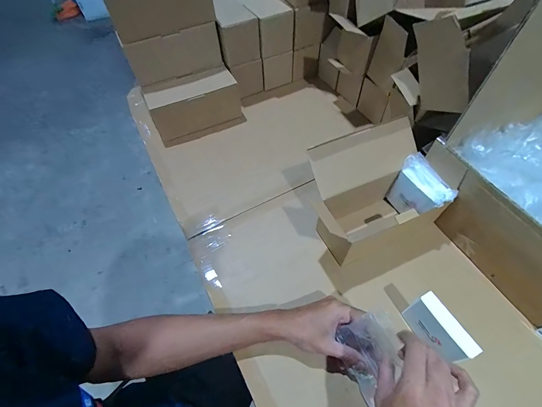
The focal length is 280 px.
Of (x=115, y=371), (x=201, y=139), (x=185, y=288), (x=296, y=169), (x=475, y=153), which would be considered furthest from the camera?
(x=185, y=288)

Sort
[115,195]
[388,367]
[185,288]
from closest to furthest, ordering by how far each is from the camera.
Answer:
1. [388,367]
2. [185,288]
3. [115,195]

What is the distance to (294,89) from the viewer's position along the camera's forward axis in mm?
843

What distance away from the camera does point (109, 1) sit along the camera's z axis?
620 millimetres

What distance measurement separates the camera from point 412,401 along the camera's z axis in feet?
0.856

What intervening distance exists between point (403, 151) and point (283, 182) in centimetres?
24.8

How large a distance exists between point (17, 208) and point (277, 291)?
1.739 m

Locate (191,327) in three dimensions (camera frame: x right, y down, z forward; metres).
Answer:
(-0.113, 0.176, 0.394)

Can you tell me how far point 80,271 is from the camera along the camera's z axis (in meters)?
1.359

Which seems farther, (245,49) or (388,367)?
(245,49)

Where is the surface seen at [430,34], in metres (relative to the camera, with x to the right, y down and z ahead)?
(0.233, -0.246, 0.404)

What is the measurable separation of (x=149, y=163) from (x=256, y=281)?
142.1 cm

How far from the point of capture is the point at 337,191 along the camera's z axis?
1.590ft

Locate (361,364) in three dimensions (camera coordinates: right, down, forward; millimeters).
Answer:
(125, 223, 384)

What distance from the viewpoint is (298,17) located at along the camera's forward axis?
0.695 metres

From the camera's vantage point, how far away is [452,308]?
483 millimetres

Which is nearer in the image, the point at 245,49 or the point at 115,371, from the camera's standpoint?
the point at 115,371

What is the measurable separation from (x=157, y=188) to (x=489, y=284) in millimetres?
1517

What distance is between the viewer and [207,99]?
2.173 feet

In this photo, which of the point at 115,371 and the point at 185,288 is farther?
the point at 185,288

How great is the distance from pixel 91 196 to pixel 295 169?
1432 mm

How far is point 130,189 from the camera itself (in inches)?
63.28

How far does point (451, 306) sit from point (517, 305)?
0.094 metres
